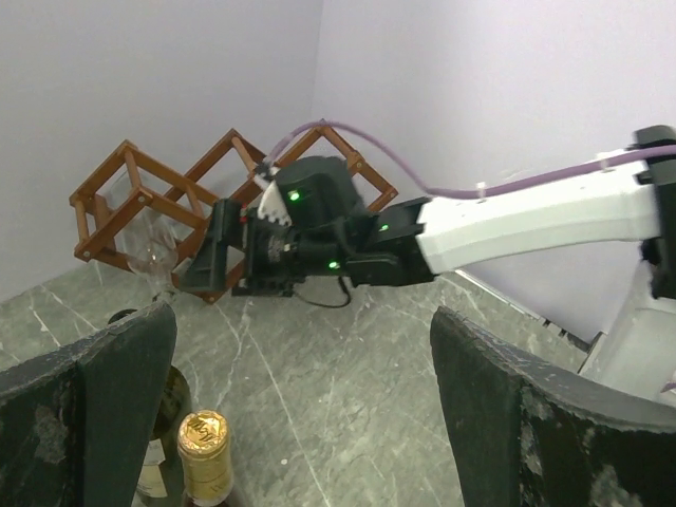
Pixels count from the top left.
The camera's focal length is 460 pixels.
Q: Estimate depth: the surface at 6,350. (in meters) No need to be exact.
A: 0.62m
Q: Let me know the depth of the surface at 459,411. (in meters) No need to be exact.
A: 0.12m
Q: Depth reading at the surface at 12,388? (in meters) No need to be exact.
A: 0.07m
Q: From the viewpoint of this shot, is the surface at 423,220 under 0.6m away? Answer yes or no.
A: yes
Q: Length of the straight line joining the surface at 423,220 and the surface at 102,390? (in meters) No need to be exact.
A: 0.36m
Q: which one is more distant the surface at 358,369 or the surface at 102,390
A: the surface at 358,369
Q: What is the distance between the surface at 185,138 and the surface at 459,411, measured point to point? (in meters) No need to be exact.
A: 0.78m
